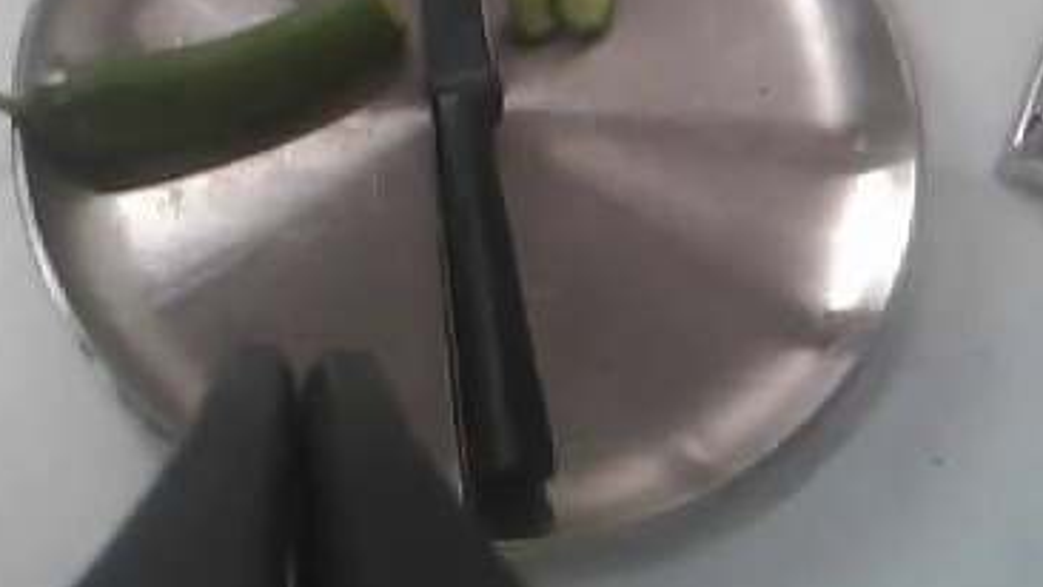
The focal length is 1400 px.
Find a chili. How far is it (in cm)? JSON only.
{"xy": [209, 84], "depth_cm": 42.0}
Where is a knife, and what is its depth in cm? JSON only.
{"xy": [465, 198], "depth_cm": 39.4}
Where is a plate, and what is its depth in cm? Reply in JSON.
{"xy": [779, 340], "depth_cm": 38.4}
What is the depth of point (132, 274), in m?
0.41
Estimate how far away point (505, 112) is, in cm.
42.0
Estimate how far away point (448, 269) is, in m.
0.40
